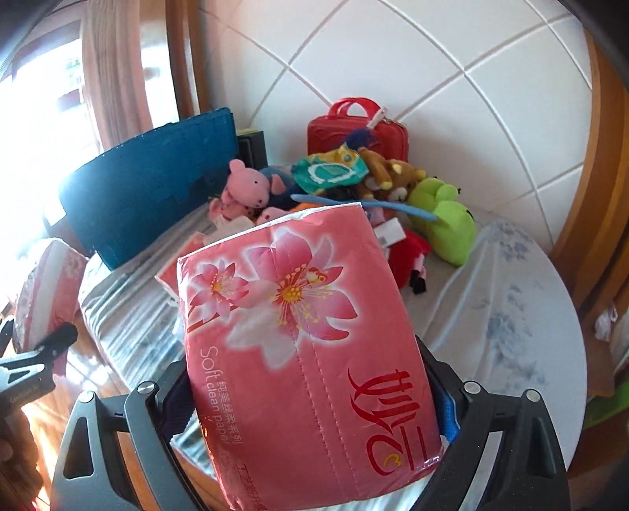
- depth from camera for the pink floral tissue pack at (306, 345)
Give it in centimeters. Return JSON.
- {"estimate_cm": 8.1}
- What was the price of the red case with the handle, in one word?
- Unknown
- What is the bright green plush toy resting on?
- The cloth-covered table
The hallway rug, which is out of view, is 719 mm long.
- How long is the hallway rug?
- 719 mm
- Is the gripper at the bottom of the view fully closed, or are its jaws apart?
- Open, jaws apart around the pack
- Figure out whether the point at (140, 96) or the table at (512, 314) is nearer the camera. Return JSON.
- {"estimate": "table at (512, 314)"}
